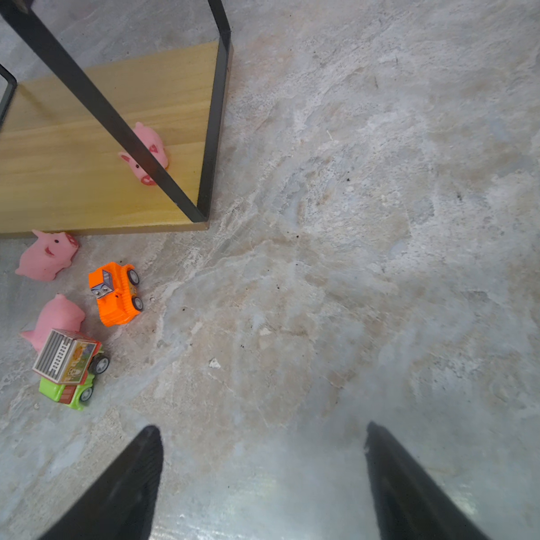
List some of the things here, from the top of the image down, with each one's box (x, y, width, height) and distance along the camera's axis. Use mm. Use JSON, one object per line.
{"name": "pink toy pig", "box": [119, 122, 49, 63], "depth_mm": 258}
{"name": "pink toy pig", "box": [15, 230, 64, 52], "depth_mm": 261}
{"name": "orange toy truck", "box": [89, 262, 54, 65], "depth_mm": 234}
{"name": "pink toy pig", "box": [21, 294, 64, 59], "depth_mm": 238}
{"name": "green toy truck", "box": [33, 329, 77, 81], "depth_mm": 209}

